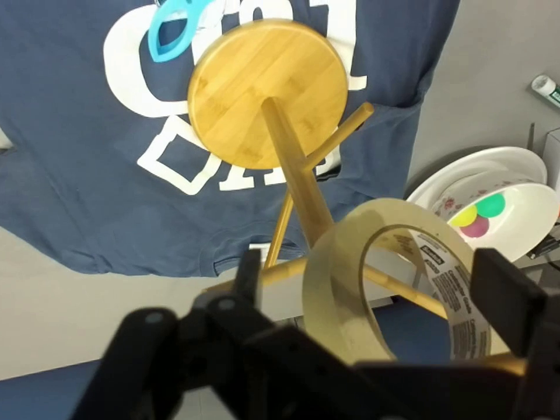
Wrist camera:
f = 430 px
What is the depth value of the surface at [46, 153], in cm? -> 43.3 cm
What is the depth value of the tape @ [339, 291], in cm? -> 19.3 cm
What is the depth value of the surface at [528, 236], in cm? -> 58.3 cm
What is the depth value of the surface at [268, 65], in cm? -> 40.1 cm
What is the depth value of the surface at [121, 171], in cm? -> 46.6 cm
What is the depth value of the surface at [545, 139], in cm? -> 55.2 cm
